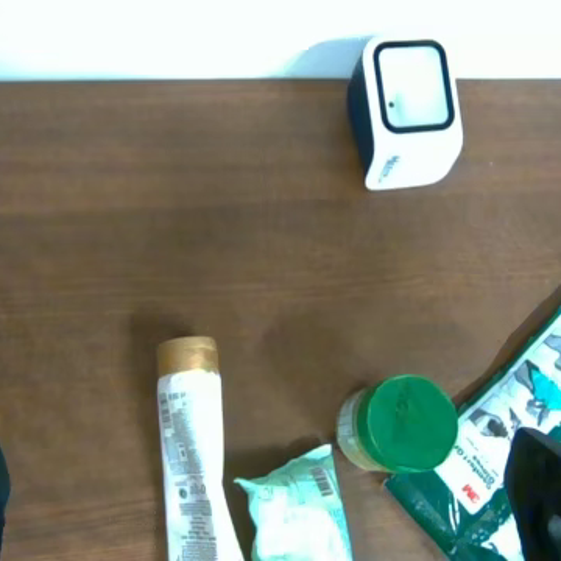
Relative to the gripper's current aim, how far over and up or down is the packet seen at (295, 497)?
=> Right: 1.0 inches and down: 9.1 inches
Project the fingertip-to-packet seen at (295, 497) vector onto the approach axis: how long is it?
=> Approx. 7.5 inches
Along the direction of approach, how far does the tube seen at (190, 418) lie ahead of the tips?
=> Approx. 8.5 inches
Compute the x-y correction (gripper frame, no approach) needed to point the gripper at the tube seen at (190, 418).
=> Left: 2.0 inches and down: 7.0 inches
